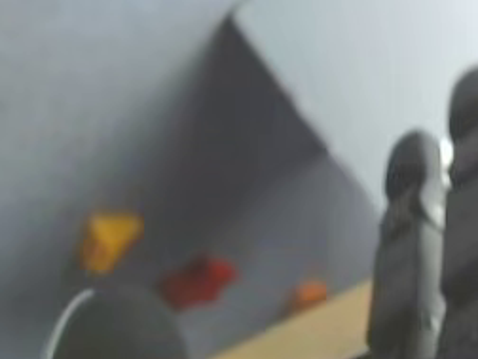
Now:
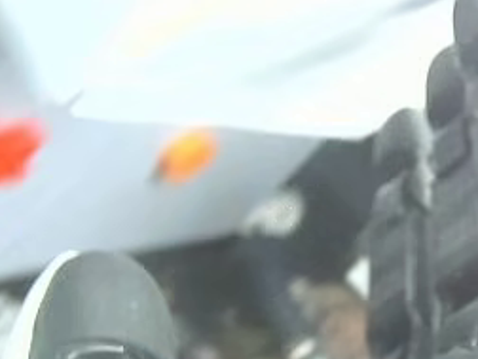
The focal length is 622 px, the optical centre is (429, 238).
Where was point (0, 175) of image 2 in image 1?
[201, 296]
